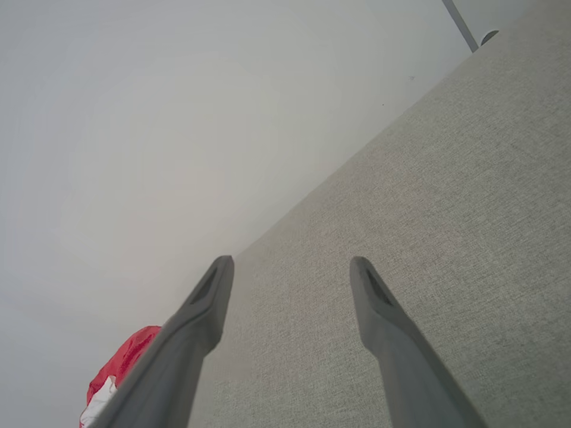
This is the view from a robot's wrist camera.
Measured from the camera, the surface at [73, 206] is 678 millimeters away.
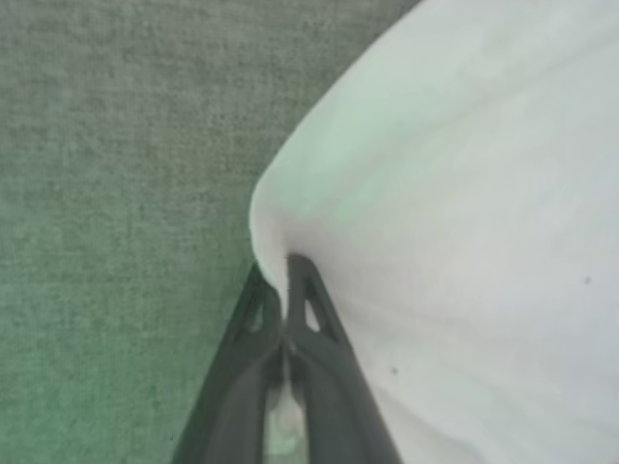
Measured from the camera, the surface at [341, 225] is 88 millimeters away.
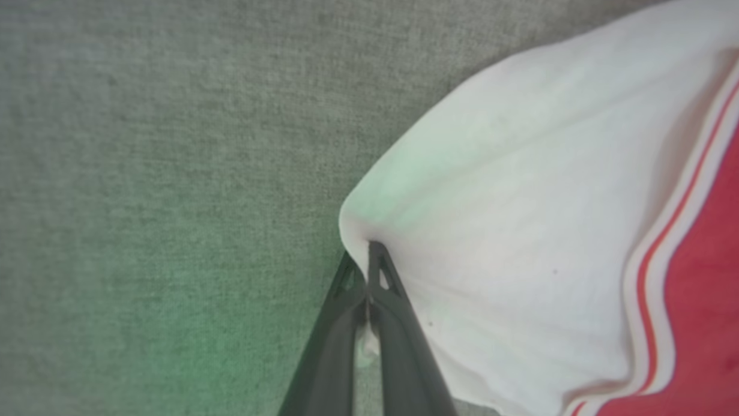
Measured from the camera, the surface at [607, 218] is 102 millimeters away.
